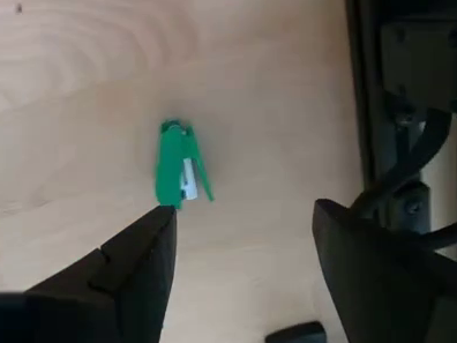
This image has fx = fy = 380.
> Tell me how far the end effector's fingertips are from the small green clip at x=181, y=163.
2.3 inches
